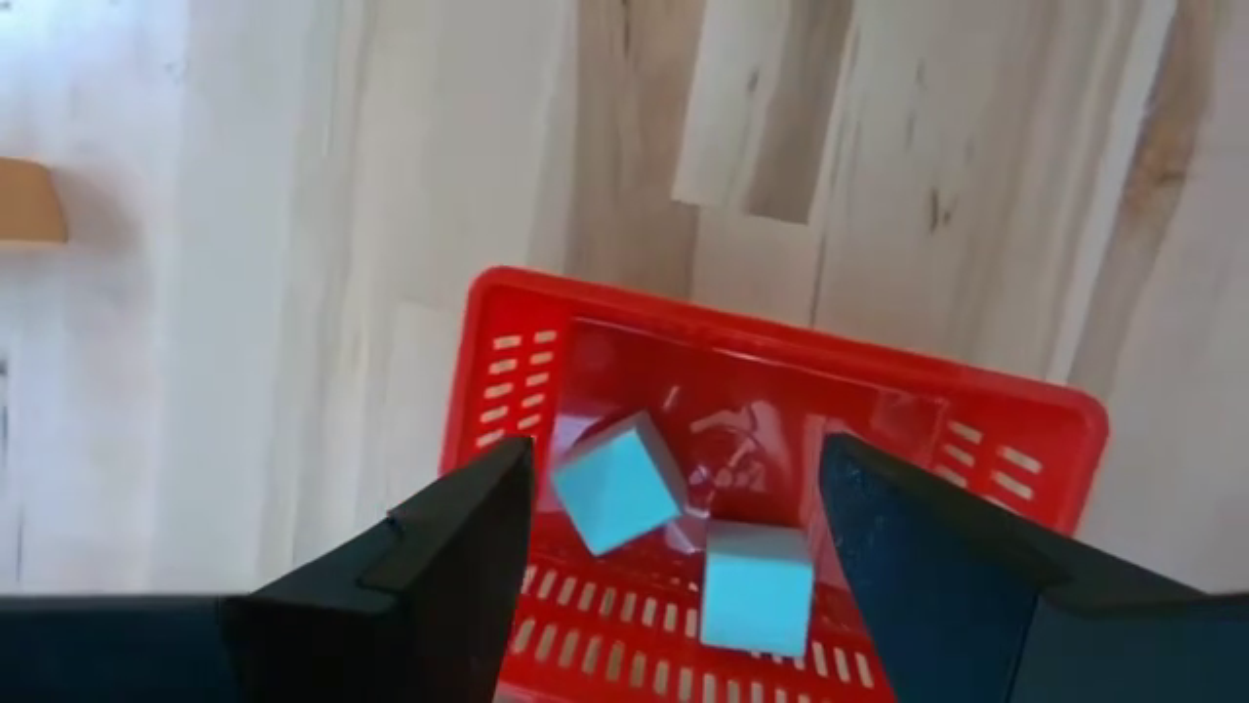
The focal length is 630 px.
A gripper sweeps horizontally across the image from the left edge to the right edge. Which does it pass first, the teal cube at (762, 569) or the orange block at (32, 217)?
the orange block
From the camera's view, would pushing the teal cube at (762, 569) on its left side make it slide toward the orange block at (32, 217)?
no
